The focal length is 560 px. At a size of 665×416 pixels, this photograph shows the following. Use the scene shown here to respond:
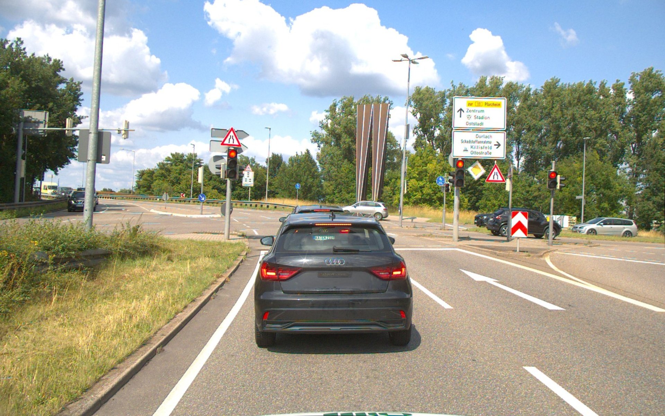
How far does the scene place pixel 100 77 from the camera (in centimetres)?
1078

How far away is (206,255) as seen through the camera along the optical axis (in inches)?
567

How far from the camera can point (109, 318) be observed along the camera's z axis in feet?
21.5

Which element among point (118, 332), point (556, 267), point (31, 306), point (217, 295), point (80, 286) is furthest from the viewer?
point (556, 267)

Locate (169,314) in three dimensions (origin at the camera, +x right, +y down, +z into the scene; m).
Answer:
(-2.13, 1.32, 7.04)

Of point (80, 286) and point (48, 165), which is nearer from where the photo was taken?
point (80, 286)

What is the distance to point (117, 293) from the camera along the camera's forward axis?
8.13 metres

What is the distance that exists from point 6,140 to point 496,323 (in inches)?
1809

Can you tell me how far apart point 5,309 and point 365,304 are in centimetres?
376

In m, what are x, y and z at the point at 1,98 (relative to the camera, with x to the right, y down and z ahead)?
(-24.13, -7.27, 40.15)

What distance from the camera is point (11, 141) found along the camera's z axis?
1779 inches

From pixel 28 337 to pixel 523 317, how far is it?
6072 millimetres

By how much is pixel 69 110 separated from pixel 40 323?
44.7 meters

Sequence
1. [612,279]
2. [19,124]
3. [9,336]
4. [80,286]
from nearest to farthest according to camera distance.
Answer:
[9,336] → [80,286] → [612,279] → [19,124]

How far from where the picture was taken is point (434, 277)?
11.8 m

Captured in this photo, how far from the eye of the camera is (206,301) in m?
8.56

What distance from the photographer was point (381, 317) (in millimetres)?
5701

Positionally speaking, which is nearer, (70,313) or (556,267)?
(70,313)

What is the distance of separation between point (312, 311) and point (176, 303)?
9.49 ft

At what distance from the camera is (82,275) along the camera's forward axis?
28.7 ft

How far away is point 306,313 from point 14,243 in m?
3.79

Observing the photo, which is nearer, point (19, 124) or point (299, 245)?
point (299, 245)

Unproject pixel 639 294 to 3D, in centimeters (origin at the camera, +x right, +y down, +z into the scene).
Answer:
(549, 155, 1016)
